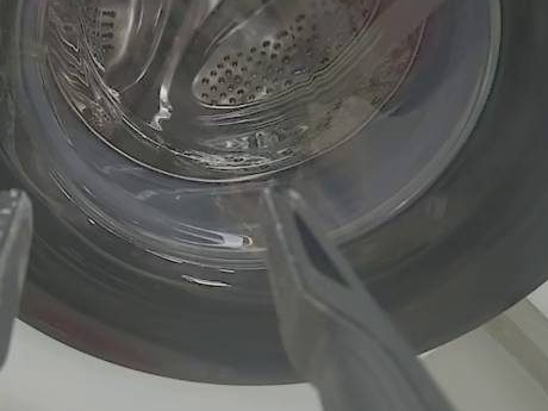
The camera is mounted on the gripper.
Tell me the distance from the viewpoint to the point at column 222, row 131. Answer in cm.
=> Somewhere near 47.1 cm.
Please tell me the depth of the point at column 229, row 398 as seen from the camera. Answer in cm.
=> The depth is 59.5 cm.
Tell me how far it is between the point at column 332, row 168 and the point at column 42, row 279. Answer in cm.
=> I'd say 24.2 cm.
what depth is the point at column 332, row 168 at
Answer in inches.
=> The point at column 332, row 168 sits about 18.8 in away.
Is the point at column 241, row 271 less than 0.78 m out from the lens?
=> yes
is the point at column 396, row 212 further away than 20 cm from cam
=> yes
